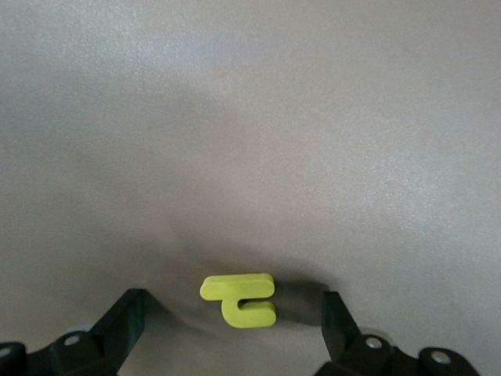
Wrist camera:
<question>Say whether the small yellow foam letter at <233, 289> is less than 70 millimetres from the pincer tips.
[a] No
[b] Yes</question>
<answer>b</answer>
